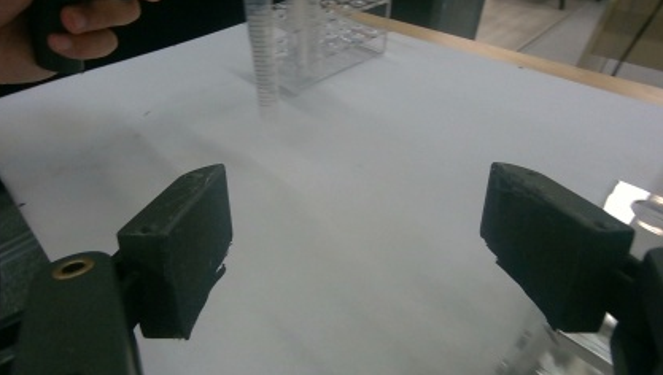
| the spot at pixel (85,42) depth value | 21.0 cm |
| d(the spot at pixel (344,91), the spot at pixel (649,180)) | 28.6 cm |
| the spot at pixel (569,24) z distance from camera | 250.5 cm |
